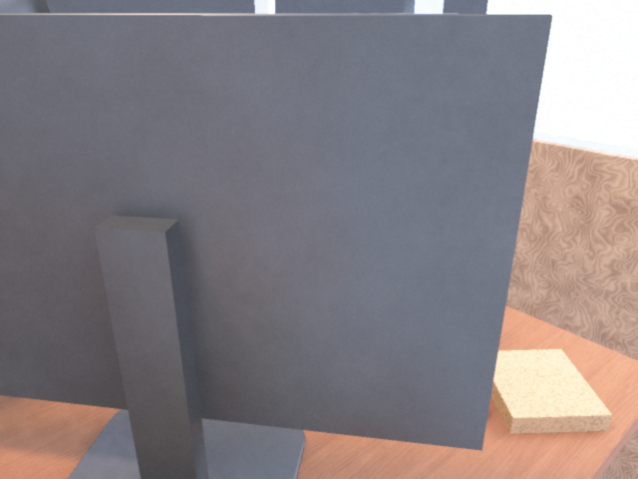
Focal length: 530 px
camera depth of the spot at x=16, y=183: 415 millimetres.
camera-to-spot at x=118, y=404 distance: 493 millimetres.
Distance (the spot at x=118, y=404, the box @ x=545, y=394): 459 millimetres.
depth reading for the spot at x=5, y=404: 624 millimetres.
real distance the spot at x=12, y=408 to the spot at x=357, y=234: 491 millimetres.
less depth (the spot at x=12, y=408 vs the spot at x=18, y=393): The spot at x=18, y=393.
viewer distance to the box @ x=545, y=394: 604 millimetres.
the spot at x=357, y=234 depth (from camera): 387 millimetres.
